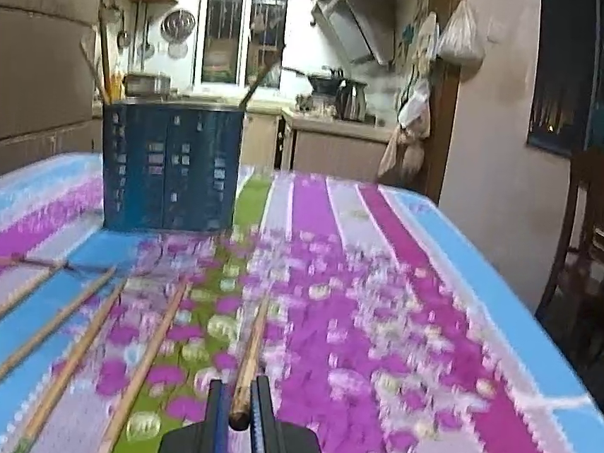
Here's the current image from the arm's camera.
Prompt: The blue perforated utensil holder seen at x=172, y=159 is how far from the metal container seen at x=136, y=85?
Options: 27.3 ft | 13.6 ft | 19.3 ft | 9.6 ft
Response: 9.6 ft

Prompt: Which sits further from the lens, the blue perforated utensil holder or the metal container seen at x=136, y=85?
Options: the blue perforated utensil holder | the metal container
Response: the metal container

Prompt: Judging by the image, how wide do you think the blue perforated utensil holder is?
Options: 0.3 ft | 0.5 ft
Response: 0.5 ft

